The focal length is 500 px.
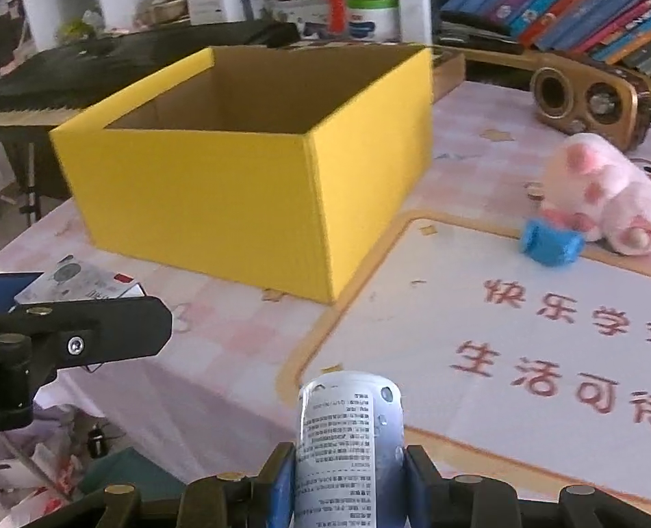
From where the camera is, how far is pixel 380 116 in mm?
337

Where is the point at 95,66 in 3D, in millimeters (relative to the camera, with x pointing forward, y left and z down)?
(908, 460, -411)

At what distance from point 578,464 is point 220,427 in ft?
0.692

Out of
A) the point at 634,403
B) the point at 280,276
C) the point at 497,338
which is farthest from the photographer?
the point at 280,276

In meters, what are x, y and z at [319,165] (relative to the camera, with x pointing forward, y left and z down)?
(0.276, 0.004, -0.054)

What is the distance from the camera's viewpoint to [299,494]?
0.367 ft

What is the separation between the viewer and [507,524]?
0.070m

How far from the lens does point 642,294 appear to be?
1.016 feet

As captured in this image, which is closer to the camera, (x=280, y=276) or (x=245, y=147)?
(x=245, y=147)

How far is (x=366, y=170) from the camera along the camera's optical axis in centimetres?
33.5

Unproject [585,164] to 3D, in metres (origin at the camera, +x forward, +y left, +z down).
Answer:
(0.325, -0.181, -0.076)

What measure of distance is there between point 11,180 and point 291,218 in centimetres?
270.0

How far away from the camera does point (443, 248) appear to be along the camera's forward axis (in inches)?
14.50

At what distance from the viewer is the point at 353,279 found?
1.148 ft

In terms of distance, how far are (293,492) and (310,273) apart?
0.705 feet

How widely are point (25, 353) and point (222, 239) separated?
0.245 m

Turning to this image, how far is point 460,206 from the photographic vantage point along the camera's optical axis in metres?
0.413

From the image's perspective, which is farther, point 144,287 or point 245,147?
point 144,287

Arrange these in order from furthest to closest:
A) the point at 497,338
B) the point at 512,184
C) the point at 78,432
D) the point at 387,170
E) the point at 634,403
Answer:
1. the point at 78,432
2. the point at 512,184
3. the point at 387,170
4. the point at 497,338
5. the point at 634,403

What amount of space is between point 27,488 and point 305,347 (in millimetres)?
1073

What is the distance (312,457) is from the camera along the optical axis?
11.7cm

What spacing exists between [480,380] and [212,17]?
3.137ft

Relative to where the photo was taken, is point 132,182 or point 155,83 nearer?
point 132,182
